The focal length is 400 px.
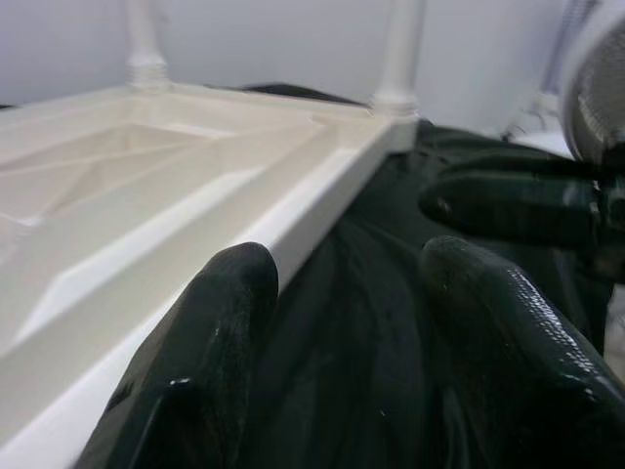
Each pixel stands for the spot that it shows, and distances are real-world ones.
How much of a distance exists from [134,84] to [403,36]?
322 millimetres

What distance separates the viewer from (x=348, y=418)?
15.6cm

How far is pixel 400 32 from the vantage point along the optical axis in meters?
0.393

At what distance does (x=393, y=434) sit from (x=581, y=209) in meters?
0.110

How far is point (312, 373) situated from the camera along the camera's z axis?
0.572 feet

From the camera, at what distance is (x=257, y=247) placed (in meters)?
0.096

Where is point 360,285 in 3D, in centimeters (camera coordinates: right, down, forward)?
(2.6, 2.8, 22.7)

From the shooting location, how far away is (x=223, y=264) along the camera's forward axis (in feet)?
0.268

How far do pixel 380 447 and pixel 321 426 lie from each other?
0.076ft

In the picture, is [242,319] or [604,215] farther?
[604,215]

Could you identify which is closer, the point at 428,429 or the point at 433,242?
the point at 433,242

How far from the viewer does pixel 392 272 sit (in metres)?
0.239

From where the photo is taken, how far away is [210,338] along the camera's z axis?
61mm

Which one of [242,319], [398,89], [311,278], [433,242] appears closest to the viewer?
[242,319]

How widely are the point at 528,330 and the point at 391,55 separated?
0.399 meters

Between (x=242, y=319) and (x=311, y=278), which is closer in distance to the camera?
(x=242, y=319)

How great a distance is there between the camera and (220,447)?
61mm

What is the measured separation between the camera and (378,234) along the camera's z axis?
278 millimetres

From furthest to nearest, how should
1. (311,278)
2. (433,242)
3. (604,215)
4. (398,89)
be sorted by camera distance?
(398,89), (311,278), (604,215), (433,242)

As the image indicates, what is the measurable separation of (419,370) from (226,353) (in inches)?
5.41

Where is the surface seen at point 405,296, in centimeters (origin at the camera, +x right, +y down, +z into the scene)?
(5.0, 3.3, 22.0)

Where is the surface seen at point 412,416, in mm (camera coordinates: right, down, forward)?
(39, 71, 158)

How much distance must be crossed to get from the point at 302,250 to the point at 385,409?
99 mm
